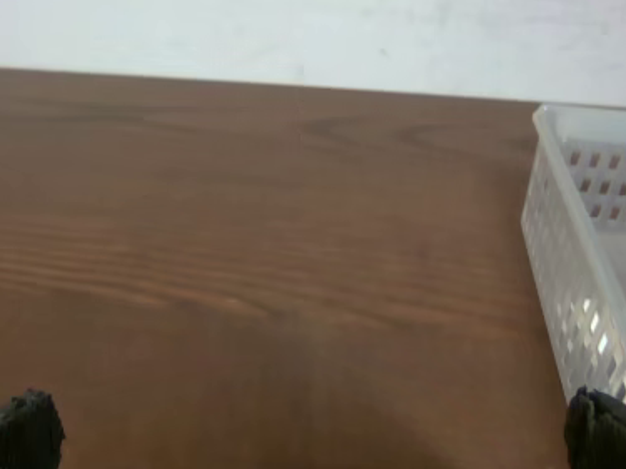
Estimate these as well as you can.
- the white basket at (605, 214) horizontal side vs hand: Right.
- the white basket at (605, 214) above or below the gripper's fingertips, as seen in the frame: Above.
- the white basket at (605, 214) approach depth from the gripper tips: 28.7 cm.
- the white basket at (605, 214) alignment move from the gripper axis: Right: 21.6 cm / down: 9.0 cm.
